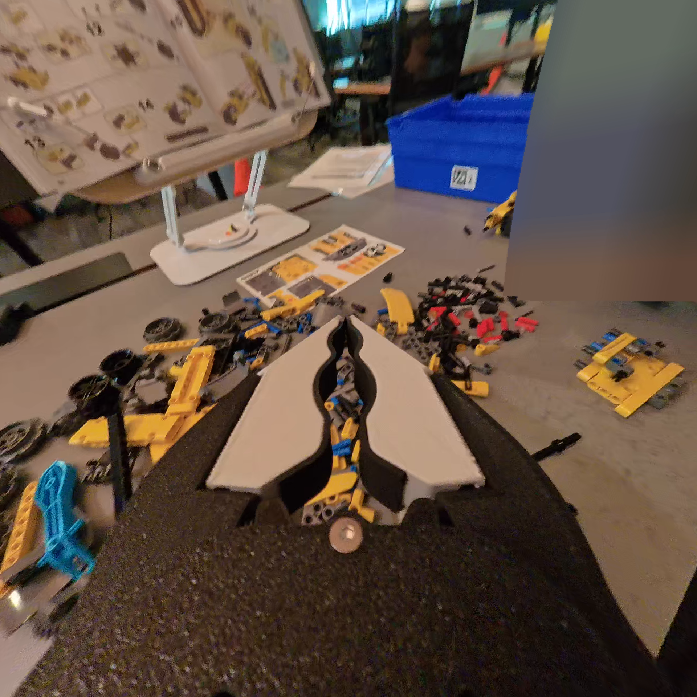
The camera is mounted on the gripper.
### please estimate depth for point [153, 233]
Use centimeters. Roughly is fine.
53 cm

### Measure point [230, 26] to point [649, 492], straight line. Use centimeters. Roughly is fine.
55 cm

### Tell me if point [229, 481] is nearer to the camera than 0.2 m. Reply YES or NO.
YES

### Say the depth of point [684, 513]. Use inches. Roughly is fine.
7 in

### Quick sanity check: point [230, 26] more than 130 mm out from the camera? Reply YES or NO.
YES

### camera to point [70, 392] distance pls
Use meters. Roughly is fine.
0.25 m

